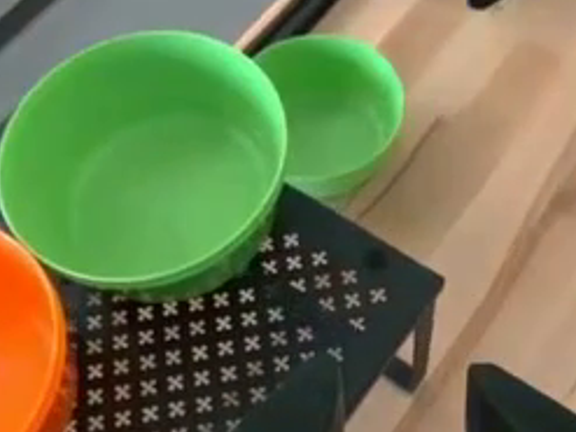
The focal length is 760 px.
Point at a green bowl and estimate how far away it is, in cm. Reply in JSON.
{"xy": [145, 136], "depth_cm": 35.5}
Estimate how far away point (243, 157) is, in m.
0.347
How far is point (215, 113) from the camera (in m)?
0.351
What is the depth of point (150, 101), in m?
0.350
